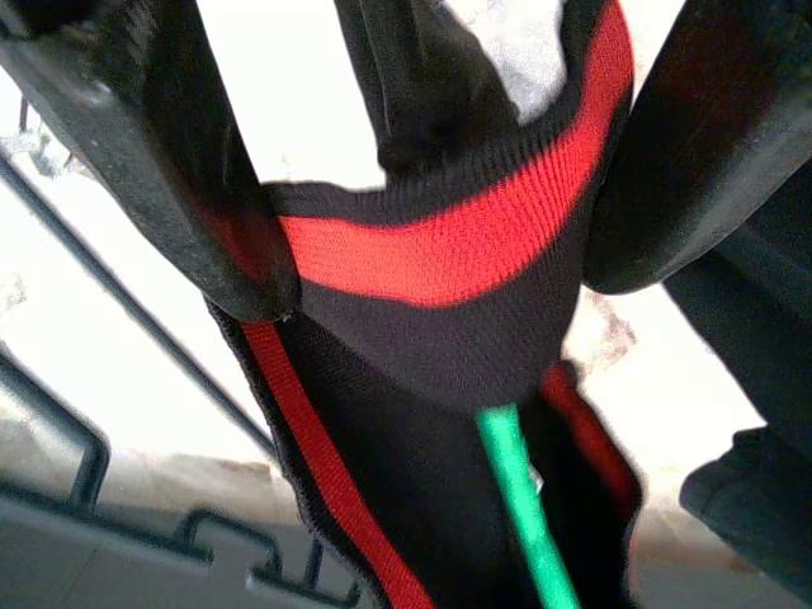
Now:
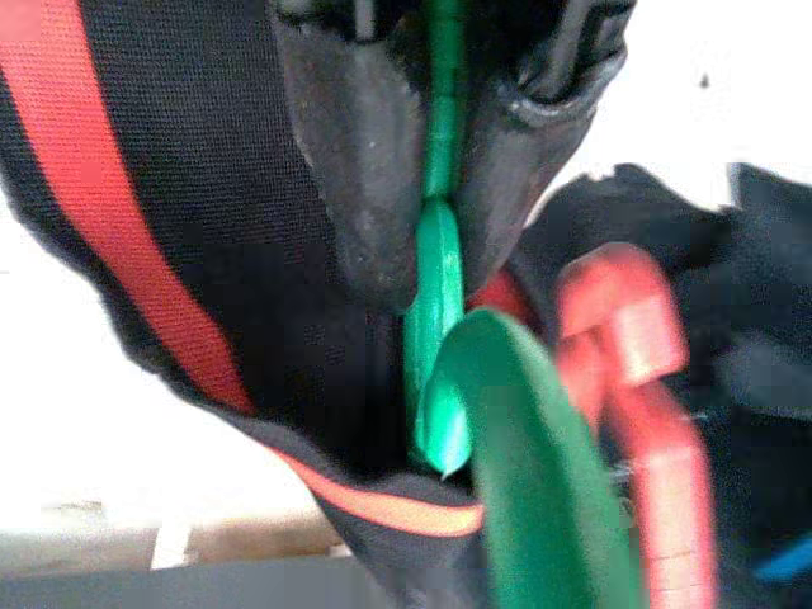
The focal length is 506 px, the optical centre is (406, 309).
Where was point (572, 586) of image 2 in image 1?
on the gripper
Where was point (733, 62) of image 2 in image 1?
out of view
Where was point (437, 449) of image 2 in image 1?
out of view
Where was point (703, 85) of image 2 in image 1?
out of view
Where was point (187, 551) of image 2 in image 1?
hidden
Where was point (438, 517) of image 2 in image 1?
out of view
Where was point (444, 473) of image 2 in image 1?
out of view
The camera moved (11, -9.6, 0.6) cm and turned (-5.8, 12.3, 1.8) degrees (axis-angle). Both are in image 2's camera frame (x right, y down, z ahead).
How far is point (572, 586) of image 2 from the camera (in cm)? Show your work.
In image 1: it moves with the camera, so can't triangulate
Estimated depth ≈ 3.6 cm
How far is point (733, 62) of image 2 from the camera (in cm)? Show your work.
In image 1: out of view, so can't triangulate
Estimated depth ≈ 79.2 cm
